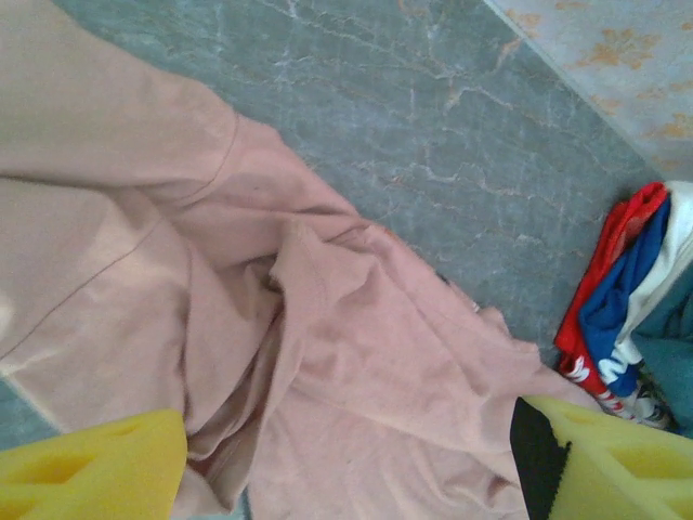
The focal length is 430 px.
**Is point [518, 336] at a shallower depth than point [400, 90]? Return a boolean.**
False

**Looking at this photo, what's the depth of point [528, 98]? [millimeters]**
368 millimeters.

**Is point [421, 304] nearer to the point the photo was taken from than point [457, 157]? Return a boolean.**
True

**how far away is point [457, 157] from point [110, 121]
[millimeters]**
241 millimeters.

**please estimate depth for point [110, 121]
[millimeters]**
198 millimeters.

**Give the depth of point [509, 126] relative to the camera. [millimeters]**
359 millimeters.

